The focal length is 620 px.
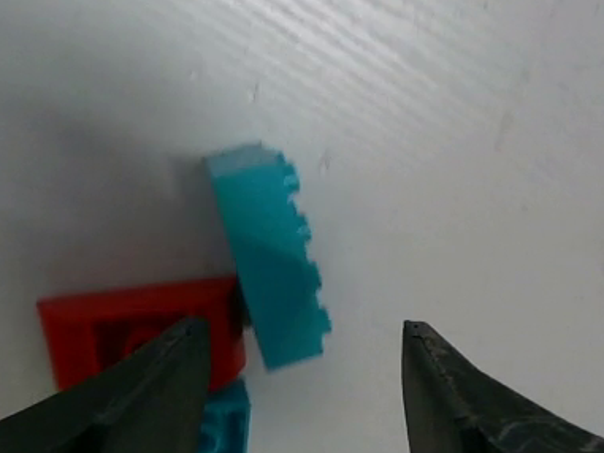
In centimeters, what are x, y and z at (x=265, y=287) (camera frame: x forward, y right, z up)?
(18.2, -1.1, -1.8)

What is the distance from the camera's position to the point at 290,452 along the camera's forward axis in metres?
0.24

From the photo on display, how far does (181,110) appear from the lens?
7.66 inches

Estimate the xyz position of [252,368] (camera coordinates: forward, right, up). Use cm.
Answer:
(22.6, -1.8, -5.2)

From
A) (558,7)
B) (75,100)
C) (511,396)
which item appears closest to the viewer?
(511,396)

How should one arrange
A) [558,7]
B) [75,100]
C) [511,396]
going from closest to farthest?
[511,396] → [75,100] → [558,7]

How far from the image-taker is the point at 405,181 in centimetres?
21.7

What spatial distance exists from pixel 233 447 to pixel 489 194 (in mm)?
128

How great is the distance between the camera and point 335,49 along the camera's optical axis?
0.653 ft

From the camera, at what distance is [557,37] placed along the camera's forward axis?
0.21 meters

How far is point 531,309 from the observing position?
24.5 centimetres

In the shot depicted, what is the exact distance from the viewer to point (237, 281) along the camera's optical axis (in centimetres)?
20.9

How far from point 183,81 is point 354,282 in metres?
0.09

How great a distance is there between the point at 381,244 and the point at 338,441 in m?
0.08

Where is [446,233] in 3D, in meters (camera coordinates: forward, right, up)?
(0.227, 0.053, -0.003)

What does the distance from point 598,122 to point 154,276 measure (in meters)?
0.17

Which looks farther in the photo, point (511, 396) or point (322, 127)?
point (322, 127)

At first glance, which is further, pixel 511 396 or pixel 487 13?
pixel 487 13

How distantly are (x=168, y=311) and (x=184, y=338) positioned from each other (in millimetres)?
64

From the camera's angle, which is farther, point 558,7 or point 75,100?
point 558,7

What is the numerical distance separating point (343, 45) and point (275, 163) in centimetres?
5.0

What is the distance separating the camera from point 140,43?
0.19 meters

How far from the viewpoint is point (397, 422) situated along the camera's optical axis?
0.25 m
